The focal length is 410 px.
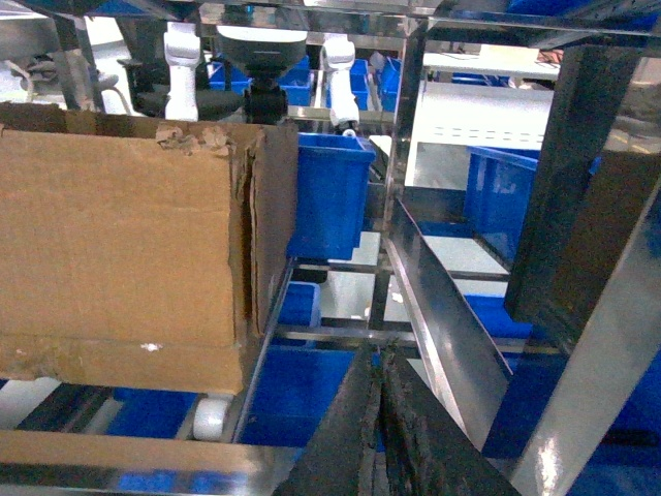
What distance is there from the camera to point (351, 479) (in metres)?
0.061

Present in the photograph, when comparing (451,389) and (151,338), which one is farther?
(451,389)

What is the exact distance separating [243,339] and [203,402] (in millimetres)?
58

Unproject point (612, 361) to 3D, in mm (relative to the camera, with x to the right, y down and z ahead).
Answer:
(127, 48, 189)

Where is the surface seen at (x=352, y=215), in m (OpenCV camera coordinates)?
(0.026, -0.067, 0.663)

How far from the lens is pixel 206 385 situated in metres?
0.322

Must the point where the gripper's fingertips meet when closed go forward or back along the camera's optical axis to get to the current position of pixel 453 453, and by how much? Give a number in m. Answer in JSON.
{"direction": "back", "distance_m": 0.035}

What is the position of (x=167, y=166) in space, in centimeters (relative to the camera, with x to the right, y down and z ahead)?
(-10.6, -5.7, 25.8)

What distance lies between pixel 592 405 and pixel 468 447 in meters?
0.177

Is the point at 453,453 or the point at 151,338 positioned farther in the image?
the point at 151,338

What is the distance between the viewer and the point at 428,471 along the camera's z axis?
63 mm

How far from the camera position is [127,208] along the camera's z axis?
26.8cm

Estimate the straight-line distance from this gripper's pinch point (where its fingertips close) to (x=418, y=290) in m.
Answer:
0.490

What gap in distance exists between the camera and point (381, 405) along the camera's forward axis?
84mm

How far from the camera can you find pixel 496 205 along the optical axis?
80.1 cm

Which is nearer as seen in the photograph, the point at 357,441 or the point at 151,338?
the point at 357,441

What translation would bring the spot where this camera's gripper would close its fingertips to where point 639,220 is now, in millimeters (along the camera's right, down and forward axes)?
(104, -37, 51)

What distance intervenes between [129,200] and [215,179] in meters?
0.059

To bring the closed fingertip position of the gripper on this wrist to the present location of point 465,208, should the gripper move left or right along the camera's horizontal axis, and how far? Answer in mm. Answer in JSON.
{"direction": "right", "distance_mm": 280}

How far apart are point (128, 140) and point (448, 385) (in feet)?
1.138

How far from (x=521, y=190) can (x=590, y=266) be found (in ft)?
1.980

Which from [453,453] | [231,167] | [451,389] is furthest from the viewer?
[451,389]

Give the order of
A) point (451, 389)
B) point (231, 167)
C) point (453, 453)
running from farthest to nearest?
point (451, 389) > point (231, 167) > point (453, 453)

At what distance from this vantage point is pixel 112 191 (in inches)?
10.41

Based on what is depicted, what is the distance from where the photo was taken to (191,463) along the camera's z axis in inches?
10.86

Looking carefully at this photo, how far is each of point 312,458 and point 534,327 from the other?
0.621 ft

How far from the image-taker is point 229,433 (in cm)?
30.6
